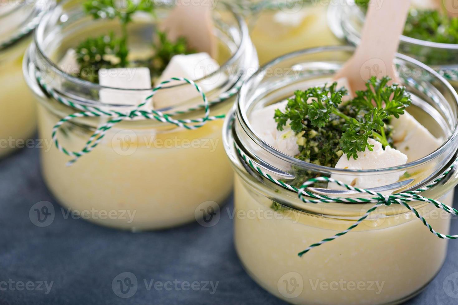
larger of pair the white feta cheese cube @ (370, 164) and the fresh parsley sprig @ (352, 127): The fresh parsley sprig
